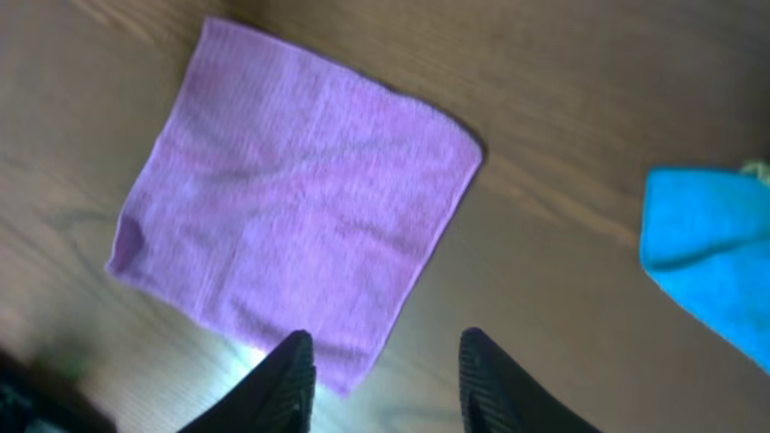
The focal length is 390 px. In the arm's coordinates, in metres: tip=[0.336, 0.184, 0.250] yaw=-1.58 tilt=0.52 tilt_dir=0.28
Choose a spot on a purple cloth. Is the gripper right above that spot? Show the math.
Purple cloth: pixel (292, 200)
Going straight down, the gripper lands at: (428, 272)
Gap right in the image: about -0.129 m
Gap up in the image: about 0.067 m
Image right, in the arm's axes = (cos(yaw), sin(yaw)) = (cos(-1.58), sin(-1.58)) = (-0.009, -1.000)
Image up, in the arm's axes = (-sin(yaw), cos(yaw)) = (1.000, -0.009)
Move = gap right * image right + gap up * image up = -0.129 * (-0.009, -1.000) + 0.067 * (1.000, -0.009) = (0.068, 0.128) m
Target = tip + move = (0.336, 0.184) + (0.068, 0.128) = (0.404, 0.312) m
Length of the move = sqrt(0.068^2 + 0.128^2) = 0.145 m
Lined up (within 0.02 m)? 0.145 >= 0.02, so no
